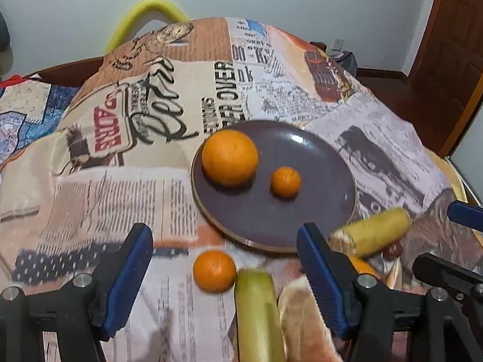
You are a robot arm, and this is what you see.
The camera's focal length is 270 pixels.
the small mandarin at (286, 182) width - 35mm
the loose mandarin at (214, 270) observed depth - 203mm
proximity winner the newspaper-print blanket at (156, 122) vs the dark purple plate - the dark purple plate
